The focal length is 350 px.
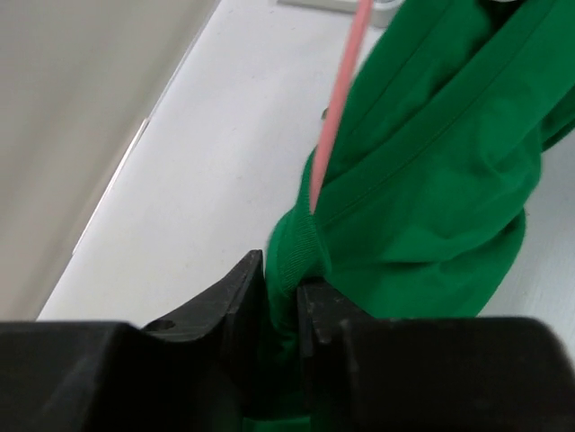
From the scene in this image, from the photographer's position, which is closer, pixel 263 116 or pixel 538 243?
pixel 538 243

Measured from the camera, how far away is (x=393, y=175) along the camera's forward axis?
152 millimetres

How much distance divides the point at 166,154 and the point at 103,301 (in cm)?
22.3

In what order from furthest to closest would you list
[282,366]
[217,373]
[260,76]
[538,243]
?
[260,76]
[538,243]
[282,366]
[217,373]

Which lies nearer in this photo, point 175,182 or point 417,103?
point 417,103

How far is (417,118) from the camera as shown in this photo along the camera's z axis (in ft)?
0.494

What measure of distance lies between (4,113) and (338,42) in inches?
16.89

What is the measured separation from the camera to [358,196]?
14.9 centimetres

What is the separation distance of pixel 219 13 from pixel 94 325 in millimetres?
662

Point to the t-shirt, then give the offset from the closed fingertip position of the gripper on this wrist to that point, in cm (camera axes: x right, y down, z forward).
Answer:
(431, 172), offset (6.9, -3.8, 0.5)

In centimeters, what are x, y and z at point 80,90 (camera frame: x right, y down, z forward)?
(-29.3, -18.2, 48.6)

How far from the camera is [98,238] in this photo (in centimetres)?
51.0

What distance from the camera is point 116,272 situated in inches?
18.80

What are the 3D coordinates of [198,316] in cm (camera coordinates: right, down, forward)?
(-2.1, 2.2, 8.1)

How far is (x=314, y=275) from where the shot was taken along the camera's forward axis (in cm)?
11.2

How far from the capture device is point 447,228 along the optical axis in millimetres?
159

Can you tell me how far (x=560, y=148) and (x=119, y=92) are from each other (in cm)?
57.3

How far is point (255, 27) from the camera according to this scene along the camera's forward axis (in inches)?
21.29
